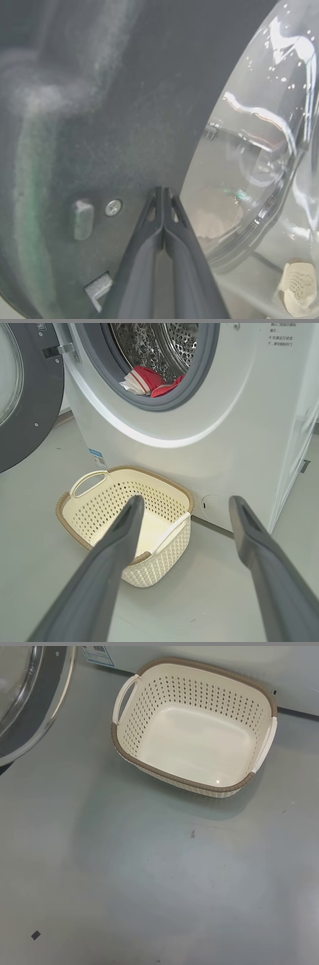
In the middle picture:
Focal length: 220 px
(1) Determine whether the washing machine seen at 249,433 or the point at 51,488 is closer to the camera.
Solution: The washing machine seen at 249,433
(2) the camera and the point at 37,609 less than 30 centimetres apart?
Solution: No
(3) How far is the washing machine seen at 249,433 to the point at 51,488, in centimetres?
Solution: Around 76.9 centimetres
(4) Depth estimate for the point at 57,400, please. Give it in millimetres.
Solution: Around 547 millimetres
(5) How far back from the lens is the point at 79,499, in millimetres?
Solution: Around 571 millimetres
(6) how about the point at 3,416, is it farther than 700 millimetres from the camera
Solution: No
